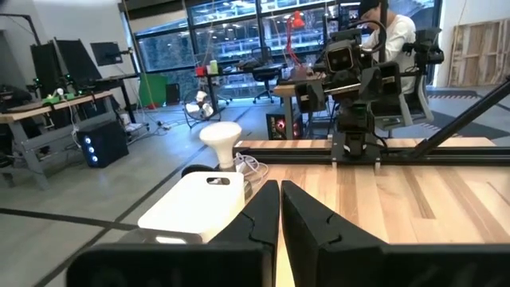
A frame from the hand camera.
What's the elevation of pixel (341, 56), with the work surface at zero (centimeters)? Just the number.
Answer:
28.7
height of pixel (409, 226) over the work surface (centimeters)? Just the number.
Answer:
0.0
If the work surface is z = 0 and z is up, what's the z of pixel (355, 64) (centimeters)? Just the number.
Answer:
27.0
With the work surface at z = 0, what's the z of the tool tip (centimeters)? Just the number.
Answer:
28.3
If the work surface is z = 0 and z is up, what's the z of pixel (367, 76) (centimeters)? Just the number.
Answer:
25.4
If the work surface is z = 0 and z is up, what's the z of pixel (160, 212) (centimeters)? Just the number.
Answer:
6.5
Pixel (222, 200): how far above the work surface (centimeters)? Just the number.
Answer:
1.7
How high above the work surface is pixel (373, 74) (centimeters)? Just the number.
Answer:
25.6
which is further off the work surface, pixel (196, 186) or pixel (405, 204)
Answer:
pixel (196, 186)
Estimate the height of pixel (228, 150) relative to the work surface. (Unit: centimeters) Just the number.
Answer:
12.1
